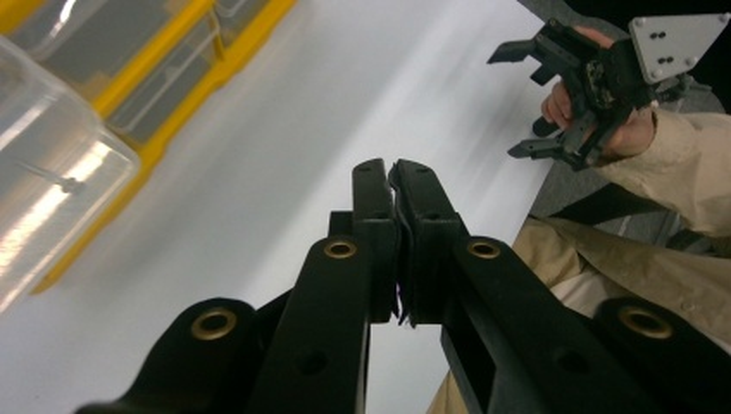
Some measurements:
- the surface at 199,166 distance from viewpoint: 36.9 cm
- nearest to cam (the surface at 23,357|the surface at 69,23): the surface at 69,23
- distance from camera to the surface at 247,254: 36.9 cm
- the surface at 592,119 camera depth: 34.0 cm
- depth difference (the surface at 193,112 farther than the surface at 356,319): 31.0 cm
- the surface at 356,319 → the surface at 199,166 length: 35.5 cm
- the surface at 247,254 to the surface at 592,119 dist: 34.8 cm
